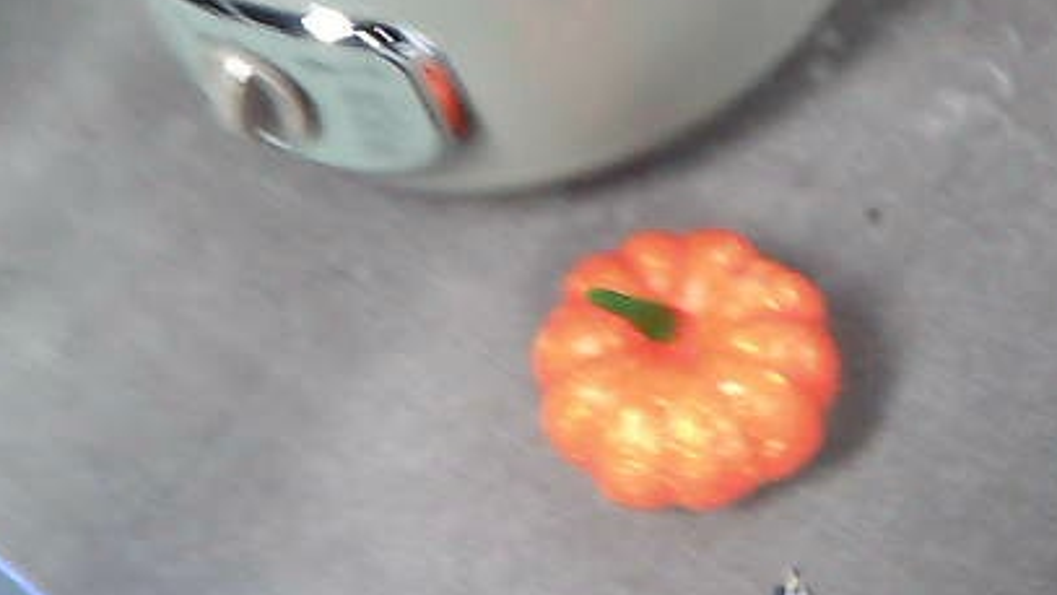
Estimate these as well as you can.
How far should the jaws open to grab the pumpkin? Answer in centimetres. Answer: A grasp on the pumpkin requires a jaw opening of about 8.1 cm.
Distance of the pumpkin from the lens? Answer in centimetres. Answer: From where the picture was taken, the pumpkin is about 31.4 cm away.
